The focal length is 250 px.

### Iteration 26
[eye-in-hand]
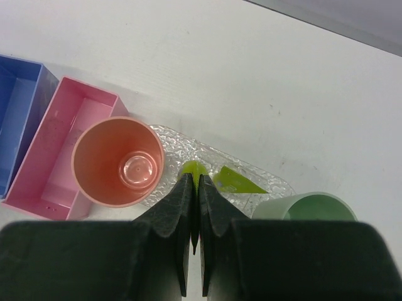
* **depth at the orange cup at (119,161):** 14 inches.
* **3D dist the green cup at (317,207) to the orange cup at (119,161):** 10 inches.
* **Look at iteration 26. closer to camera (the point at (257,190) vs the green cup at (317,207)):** The point at (257,190).

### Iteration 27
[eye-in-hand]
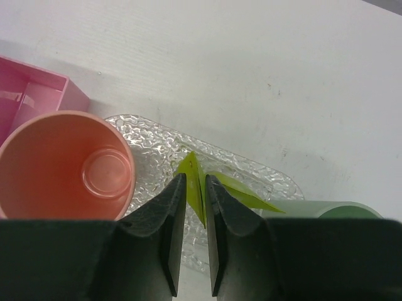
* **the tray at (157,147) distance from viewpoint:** 12 inches.
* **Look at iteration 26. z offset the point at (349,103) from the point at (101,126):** 7 inches.

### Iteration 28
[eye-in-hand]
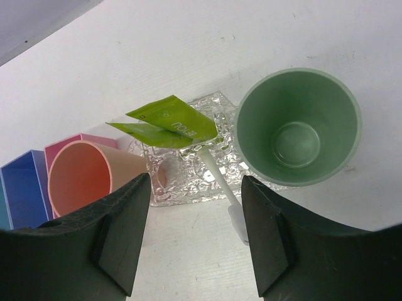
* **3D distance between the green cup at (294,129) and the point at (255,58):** 4 inches.

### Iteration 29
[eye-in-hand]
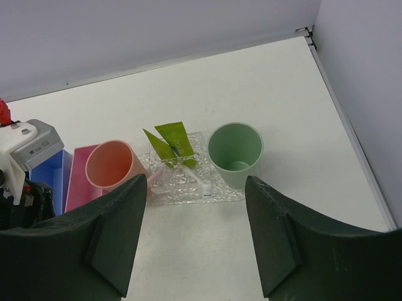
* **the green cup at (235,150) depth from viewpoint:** 18 inches.
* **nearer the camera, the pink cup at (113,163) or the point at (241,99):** The pink cup at (113,163).
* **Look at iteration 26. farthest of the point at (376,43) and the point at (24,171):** The point at (376,43).
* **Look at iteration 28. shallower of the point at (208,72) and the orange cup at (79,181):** The orange cup at (79,181).
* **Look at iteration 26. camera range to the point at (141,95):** 15 inches.
